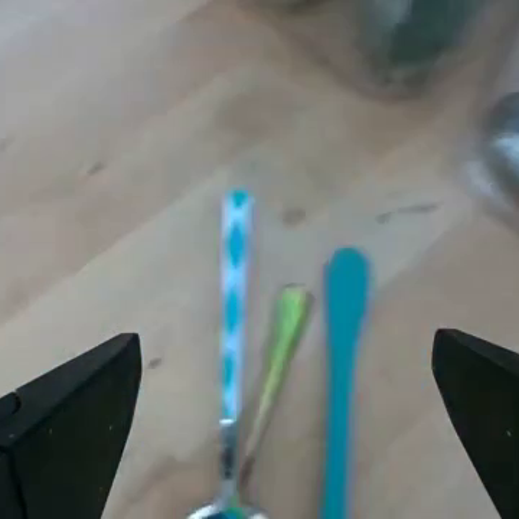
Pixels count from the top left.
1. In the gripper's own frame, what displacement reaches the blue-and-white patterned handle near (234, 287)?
Measured from the fingertips in gripper coordinates, the blue-and-white patterned handle near (234, 287) lies 0.5 inches left, 0.9 inches down and 3.5 inches forward.
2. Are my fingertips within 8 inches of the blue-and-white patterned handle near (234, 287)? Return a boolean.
true
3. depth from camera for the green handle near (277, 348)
7.6 inches.
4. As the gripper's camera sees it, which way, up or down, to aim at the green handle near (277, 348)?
It has to go down to point at the green handle near (277, 348).
